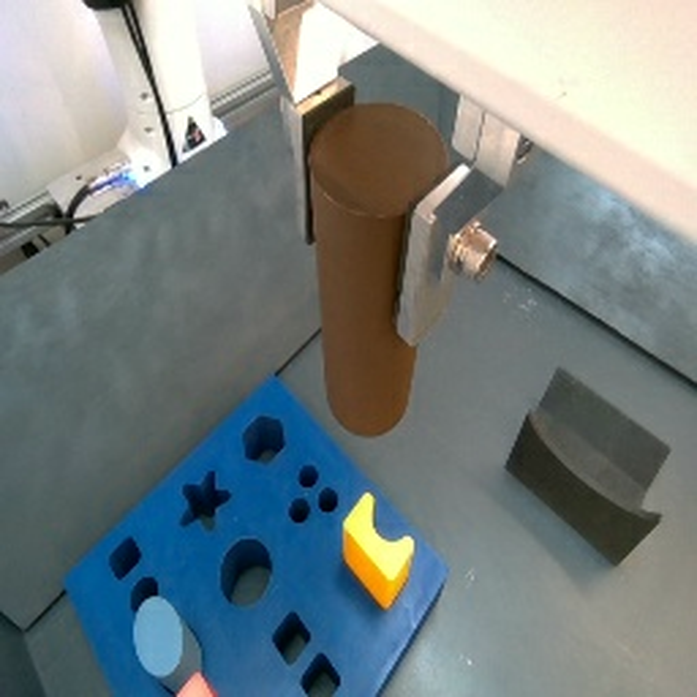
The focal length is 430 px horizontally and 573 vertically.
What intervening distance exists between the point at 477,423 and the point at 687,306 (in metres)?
0.281

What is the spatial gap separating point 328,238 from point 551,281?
1.774 feet

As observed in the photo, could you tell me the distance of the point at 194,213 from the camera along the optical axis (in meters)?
0.465

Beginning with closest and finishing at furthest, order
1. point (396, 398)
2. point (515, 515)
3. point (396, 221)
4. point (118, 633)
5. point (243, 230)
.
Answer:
point (396, 221)
point (396, 398)
point (118, 633)
point (515, 515)
point (243, 230)

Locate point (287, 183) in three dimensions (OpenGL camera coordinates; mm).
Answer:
(-66, 156, -528)

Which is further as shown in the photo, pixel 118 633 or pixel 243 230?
pixel 243 230

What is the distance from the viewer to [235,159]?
49.2 centimetres

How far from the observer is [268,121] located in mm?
516

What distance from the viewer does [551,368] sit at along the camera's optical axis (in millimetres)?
523

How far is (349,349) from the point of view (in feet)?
0.518

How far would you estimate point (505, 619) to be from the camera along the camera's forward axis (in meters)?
0.380

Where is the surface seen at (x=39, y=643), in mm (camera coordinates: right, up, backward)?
(-264, -193, -371)

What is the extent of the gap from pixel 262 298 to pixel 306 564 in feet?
0.801

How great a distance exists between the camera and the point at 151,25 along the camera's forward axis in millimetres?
491

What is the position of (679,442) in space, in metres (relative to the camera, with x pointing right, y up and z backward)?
(0.377, -0.076, -0.470)

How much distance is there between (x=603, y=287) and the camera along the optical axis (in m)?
0.551

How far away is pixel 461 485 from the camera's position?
44.7 cm

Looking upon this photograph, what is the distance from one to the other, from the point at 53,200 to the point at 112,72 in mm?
220

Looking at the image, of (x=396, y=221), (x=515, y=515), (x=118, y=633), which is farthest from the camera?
(x=515, y=515)

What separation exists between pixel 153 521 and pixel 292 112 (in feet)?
1.096

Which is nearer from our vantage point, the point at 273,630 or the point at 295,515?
the point at 273,630

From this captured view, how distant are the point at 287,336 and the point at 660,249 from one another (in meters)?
0.468
